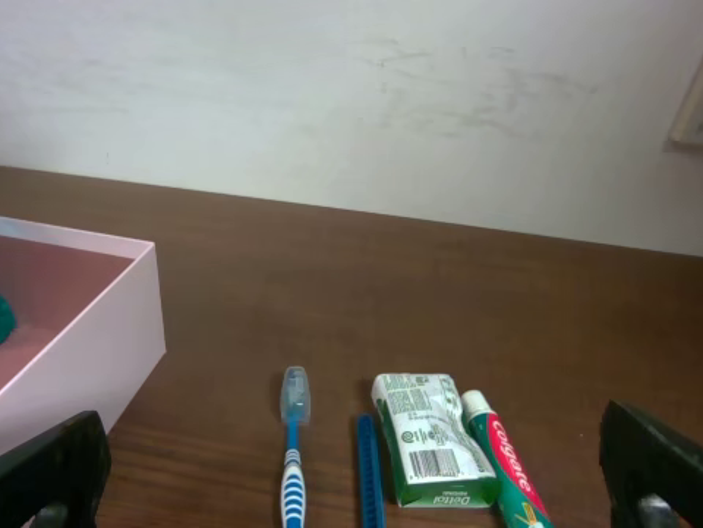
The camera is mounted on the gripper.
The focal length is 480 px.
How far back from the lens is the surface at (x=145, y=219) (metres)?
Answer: 0.538 m.
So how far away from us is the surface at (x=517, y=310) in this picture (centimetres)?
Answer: 46.3 cm.
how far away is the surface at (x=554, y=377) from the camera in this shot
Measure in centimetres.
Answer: 38.2 cm.
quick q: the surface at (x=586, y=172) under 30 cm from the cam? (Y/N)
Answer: N.
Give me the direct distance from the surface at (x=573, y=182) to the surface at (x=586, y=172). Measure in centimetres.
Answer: 1.8 cm.
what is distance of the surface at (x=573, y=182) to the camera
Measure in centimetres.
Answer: 58.8 cm.
